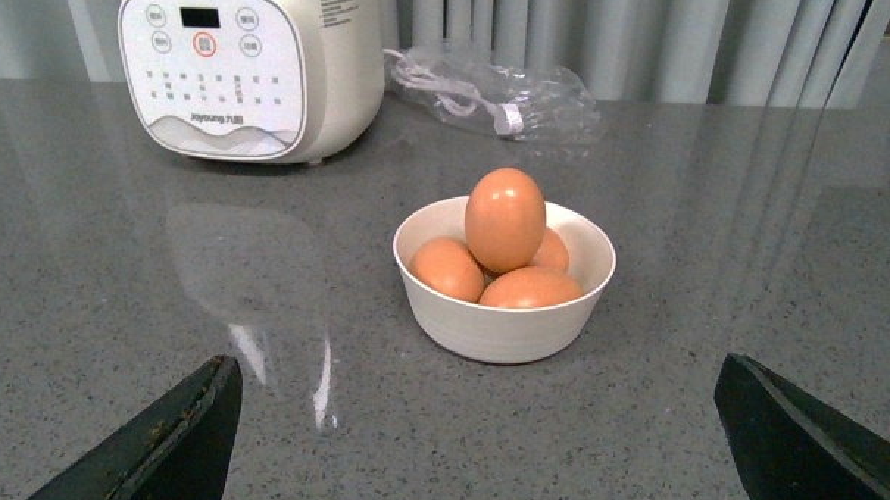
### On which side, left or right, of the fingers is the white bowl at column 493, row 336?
Right

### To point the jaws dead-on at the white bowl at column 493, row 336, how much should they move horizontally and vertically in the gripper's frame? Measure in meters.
0.027 m right, 0.111 m down

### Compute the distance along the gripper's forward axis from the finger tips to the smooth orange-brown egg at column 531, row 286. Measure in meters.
0.164 m

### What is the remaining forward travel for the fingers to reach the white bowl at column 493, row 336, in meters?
0.146 m

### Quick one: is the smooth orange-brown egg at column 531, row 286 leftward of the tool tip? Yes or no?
No

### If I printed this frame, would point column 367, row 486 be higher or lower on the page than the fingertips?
Lower

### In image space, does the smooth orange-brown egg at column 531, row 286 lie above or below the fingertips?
Above

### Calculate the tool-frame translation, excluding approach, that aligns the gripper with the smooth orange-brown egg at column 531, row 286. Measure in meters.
0.046 m right, 0.094 m down

